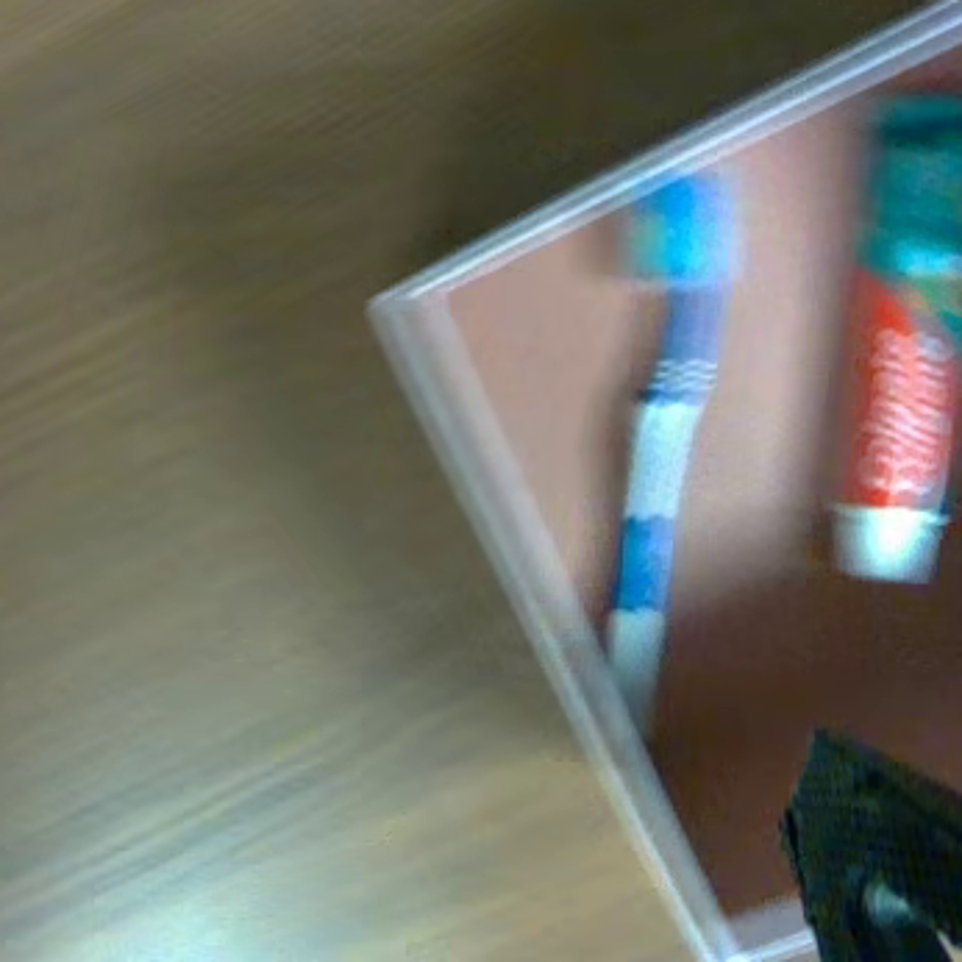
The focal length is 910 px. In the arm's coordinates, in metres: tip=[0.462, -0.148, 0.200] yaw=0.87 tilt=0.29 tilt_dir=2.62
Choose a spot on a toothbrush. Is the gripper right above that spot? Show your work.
Toothbrush: pixel (665, 490)
Where the gripper would land: (393, 460)
Error right in the picture ≈ 0.090 m
Error up in the picture ≈ -0.008 m
Picture right, in the arm's axes = (cos(yaw), sin(yaw)) = (cos(0.87), sin(0.87)) = (0.645, 0.764)
Picture up, in the arm's axes = (-sin(yaw), cos(yaw)) = (-0.764, 0.645)
Move = error right × picture right + error up × picture up = 0.090 × (0.645, 0.764) + (-0.008) × (-0.764, 0.645) = (0.064, 0.064) m
New position = tip + move = (0.462, -0.148) + (0.064, 0.064) = (0.526, -0.084) m
Length of the move = √(0.064² + 0.064²) = 0.091 m
Lined up (within 0.02 m)? 0.091 ≥ 0.02, so no
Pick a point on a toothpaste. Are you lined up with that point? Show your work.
Toothpaste: pixel (905, 351)
Where the gripper would land: (393, 460)
Error right in the picture ≈ 0.151 m
Error up in the picture ≈ 0.040 m
Picture right, in the arm's axes = (cos(yaw), sin(yaw)) = (cos(0.87), sin(0.87)) = (0.645, 0.764)
Picture up, in the arm's axes = (-sin(yaw), cos(yaw)) = (-0.764, 0.645)
Move = error right × picture right + error up × picture up = 0.151 × (0.645, 0.764) + 0.040 × (-0.764, 0.645) = (0.067, 0.141) m
New position = tip + move = (0.462, -0.148) + (0.067, 0.141) = (0.529, -0.007) m
Length of the move = √(0.067² + 0.141²) = 0.156 m
Lined up (within 0.02 m)? 0.156 ≥ 0.02, so no
